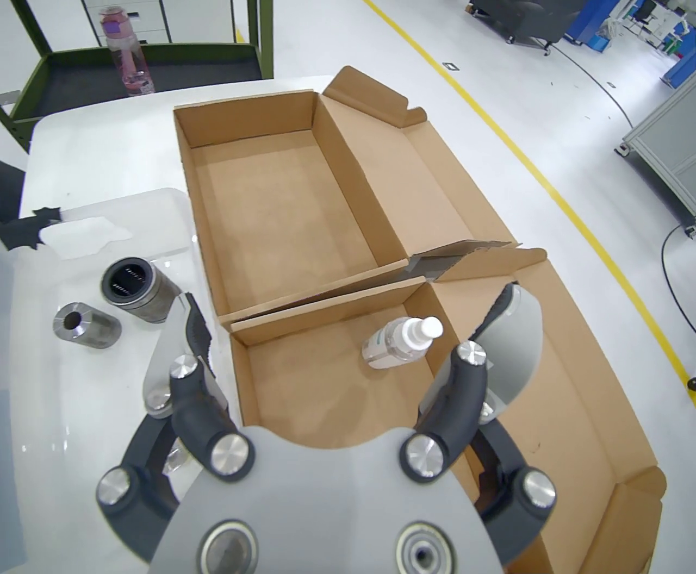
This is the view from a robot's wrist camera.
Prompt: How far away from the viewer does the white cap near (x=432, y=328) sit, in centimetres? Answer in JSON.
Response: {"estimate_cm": 18.7}

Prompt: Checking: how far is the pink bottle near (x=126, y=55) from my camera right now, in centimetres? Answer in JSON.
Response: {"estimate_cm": 60.6}

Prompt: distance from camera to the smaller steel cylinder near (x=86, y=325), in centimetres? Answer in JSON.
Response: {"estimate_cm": 23.9}

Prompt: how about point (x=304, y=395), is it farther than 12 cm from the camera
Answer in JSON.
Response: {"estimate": true}

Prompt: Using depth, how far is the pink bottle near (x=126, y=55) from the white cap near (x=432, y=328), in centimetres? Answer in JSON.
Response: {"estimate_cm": 95.5}

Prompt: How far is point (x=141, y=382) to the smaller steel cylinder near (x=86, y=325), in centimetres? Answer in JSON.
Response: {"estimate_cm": 8.0}

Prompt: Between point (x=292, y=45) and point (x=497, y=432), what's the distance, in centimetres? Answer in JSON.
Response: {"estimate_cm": 236.9}

